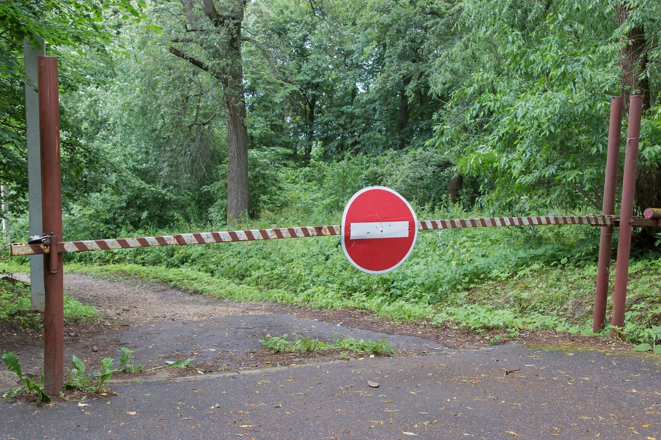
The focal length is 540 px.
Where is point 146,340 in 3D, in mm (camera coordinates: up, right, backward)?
(-1607, -2447, -7183)

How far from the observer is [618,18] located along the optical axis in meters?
9.10

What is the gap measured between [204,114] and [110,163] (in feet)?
29.5

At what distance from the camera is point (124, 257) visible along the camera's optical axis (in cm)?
2127

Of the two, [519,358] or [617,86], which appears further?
[617,86]

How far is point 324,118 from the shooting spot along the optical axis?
118 feet

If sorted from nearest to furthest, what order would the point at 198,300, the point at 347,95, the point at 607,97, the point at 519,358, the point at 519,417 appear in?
1. the point at 519,417
2. the point at 519,358
3. the point at 607,97
4. the point at 198,300
5. the point at 347,95

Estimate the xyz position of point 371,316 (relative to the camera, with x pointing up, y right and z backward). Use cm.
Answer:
(-158, 67, -890)

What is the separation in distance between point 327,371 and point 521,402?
169 centimetres

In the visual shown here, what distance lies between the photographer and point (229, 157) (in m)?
19.4

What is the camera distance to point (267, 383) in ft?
14.5

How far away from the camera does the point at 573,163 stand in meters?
8.76

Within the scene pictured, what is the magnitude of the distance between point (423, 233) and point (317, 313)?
4.81 meters

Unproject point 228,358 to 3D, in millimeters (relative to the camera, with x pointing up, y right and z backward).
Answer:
(-1499, -1106, -5866)

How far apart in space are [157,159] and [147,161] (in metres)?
1.18

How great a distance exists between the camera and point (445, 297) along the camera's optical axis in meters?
9.53

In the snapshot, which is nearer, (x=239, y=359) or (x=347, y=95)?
(x=239, y=359)

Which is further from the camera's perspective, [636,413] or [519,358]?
[519,358]

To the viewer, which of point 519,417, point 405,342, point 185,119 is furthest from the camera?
point 185,119

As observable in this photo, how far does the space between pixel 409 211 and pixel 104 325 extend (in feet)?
18.3

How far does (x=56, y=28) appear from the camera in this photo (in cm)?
716

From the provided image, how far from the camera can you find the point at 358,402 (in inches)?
154

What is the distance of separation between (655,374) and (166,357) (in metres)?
4.76
